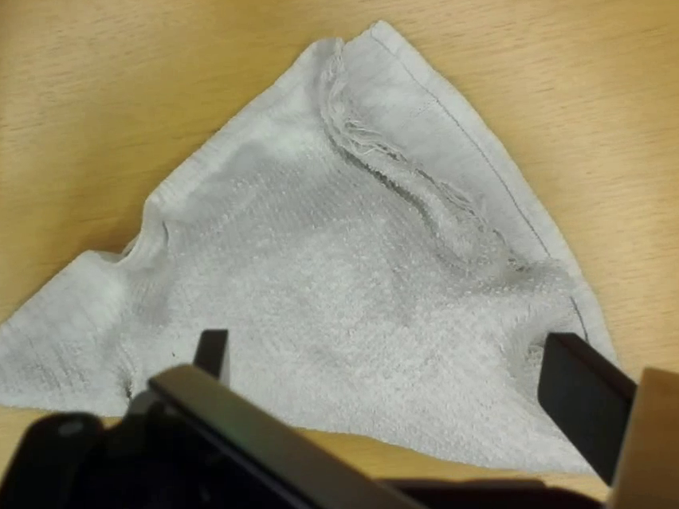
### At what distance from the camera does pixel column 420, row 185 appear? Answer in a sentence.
Pixel column 420, row 185 lies at roughly 38.3 cm from the camera.

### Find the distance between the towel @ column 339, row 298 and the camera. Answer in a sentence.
From the lens, the towel @ column 339, row 298 is about 38.3 cm away.

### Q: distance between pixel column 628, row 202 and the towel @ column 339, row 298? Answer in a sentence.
Going straight from pixel column 628, row 202 to the towel @ column 339, row 298 covers 18.9 cm.

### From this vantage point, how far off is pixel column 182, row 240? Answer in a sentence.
The distance from the camera to pixel column 182, row 240 is 39.0 cm.

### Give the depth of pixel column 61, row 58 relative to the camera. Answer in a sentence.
In camera coordinates, pixel column 61, row 58 has a depth of 39.0 cm.

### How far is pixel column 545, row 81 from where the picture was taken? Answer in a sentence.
From the look of it, pixel column 545, row 81 is 38.3 cm from the camera.

